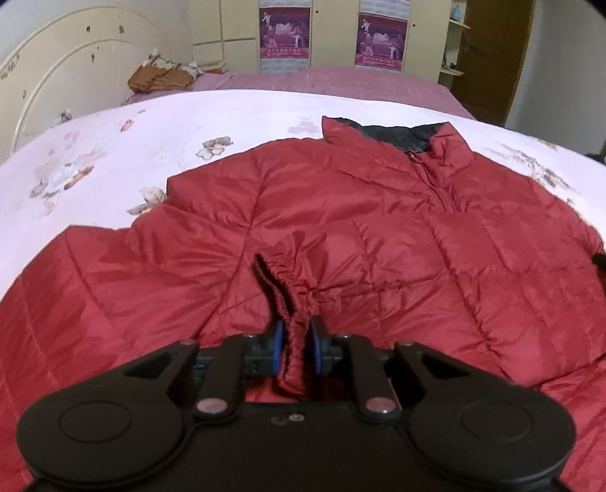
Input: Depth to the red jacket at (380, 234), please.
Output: 17.9 cm
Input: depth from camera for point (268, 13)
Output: 162.4 cm
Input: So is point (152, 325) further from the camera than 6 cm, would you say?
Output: yes
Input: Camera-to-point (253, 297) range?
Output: 14.5 cm
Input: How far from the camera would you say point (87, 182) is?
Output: 26.3 cm
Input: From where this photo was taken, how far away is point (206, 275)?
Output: 15.6 cm
